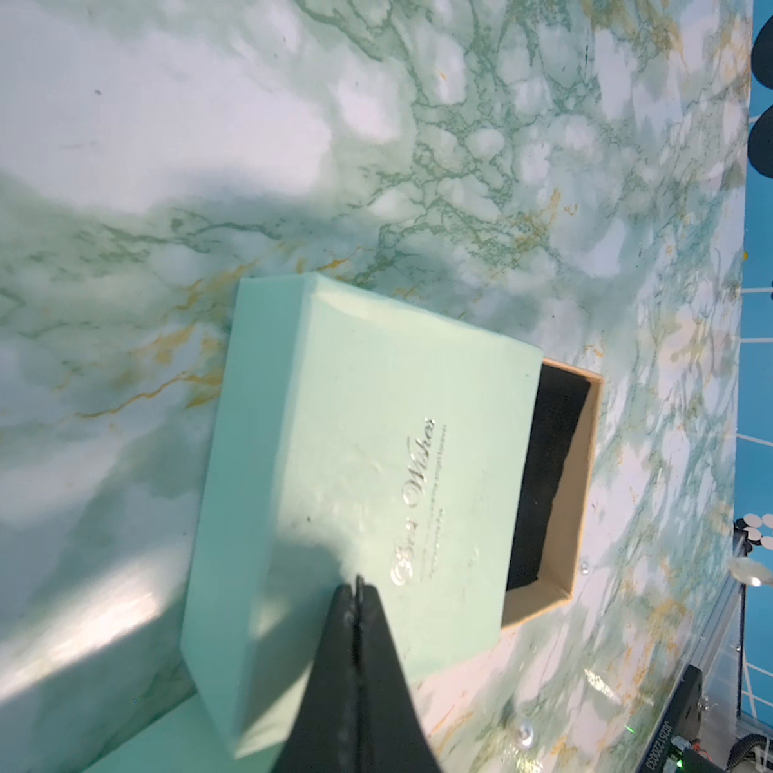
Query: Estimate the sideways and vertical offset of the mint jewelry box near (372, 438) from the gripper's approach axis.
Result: 0.007 m right; 0.029 m up
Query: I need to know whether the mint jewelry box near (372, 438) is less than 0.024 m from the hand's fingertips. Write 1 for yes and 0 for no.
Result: 0
